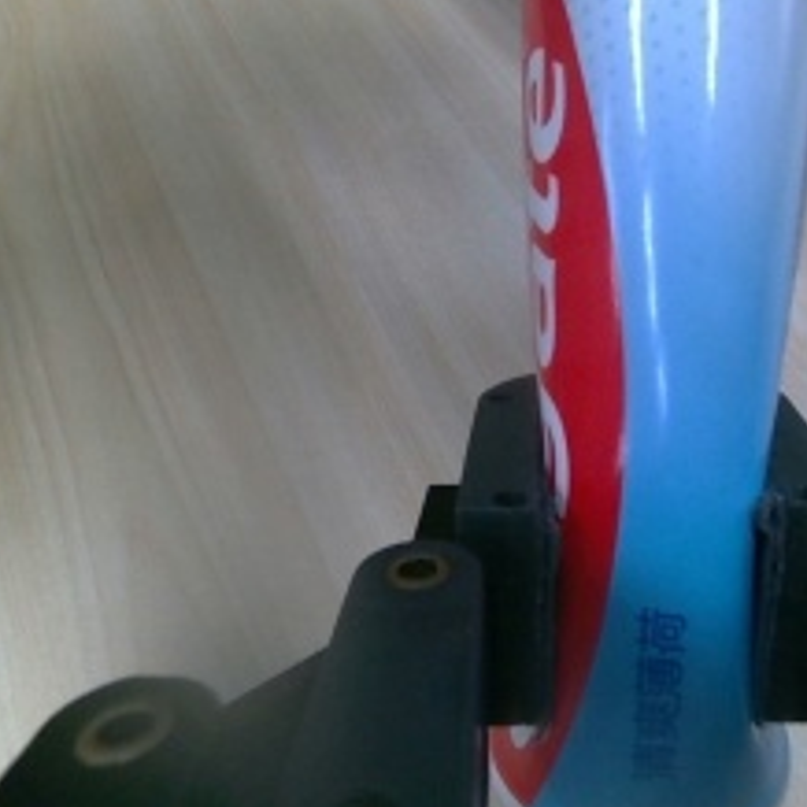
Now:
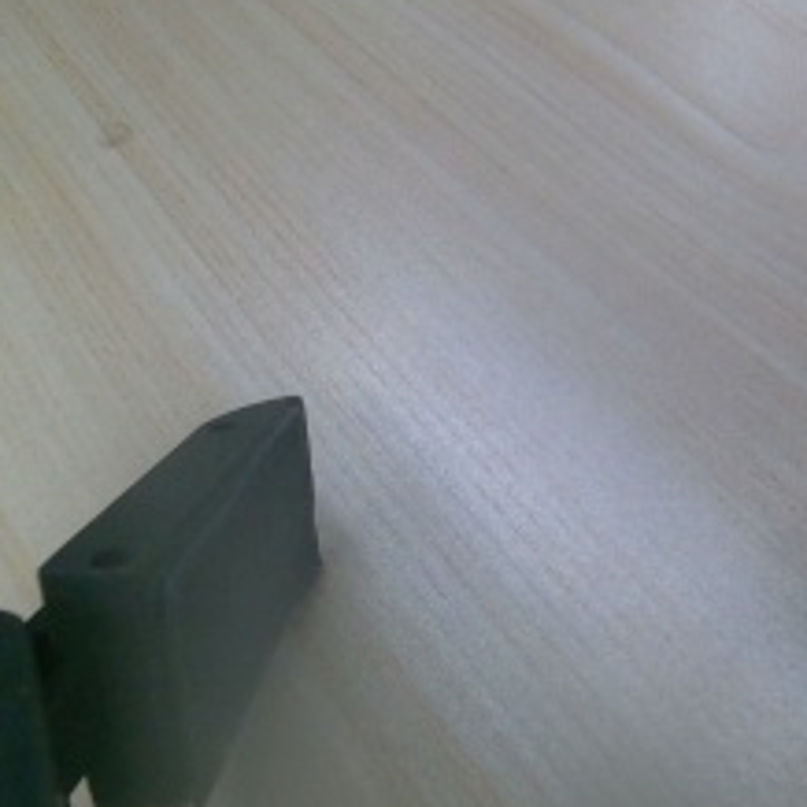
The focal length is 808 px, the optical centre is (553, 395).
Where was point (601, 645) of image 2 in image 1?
out of view
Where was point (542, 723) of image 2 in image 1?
out of view
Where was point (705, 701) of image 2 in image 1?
out of view
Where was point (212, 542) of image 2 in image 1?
on the gripper
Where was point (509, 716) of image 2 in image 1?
out of view
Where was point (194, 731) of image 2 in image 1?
on the gripper
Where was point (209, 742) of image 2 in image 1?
on the gripper
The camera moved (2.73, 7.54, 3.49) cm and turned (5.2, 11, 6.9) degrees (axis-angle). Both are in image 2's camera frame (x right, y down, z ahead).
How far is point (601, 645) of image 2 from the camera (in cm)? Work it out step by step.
In image 1: out of view, so can't triangulate
Depth by eye ≈ 9.7 cm
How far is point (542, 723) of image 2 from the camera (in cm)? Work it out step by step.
In image 1: out of view, so can't triangulate
Depth by eye ≈ 9.3 cm
